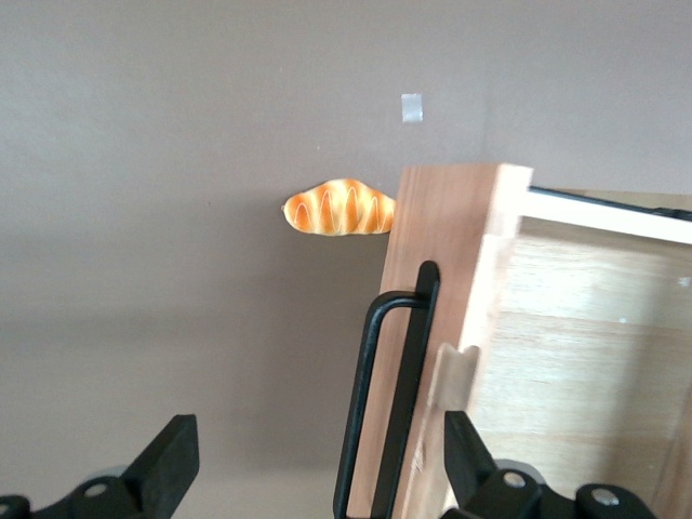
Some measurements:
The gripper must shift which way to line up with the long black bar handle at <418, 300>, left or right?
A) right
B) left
A)
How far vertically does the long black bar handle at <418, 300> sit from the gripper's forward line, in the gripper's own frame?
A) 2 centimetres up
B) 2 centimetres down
A)
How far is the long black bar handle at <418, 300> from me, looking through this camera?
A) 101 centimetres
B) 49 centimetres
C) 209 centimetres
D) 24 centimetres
D)
